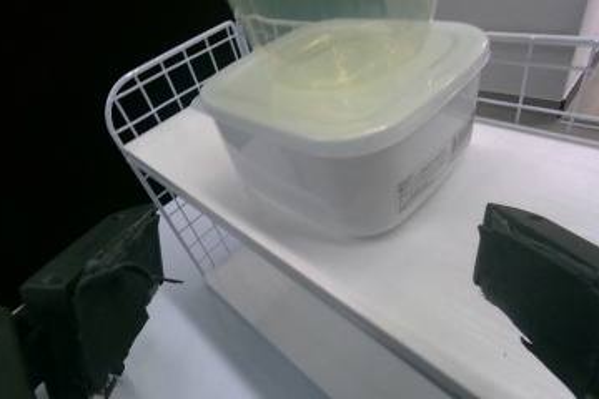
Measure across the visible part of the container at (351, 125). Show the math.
Real size ≈ 13.2 cm
Edge pixels: (214, 124), (472, 131)
Size in pixels = √((472 - 214)² + (131 - 124)²) = 258 px
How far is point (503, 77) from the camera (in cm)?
150.8
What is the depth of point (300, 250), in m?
0.178
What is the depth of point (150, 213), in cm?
9.2
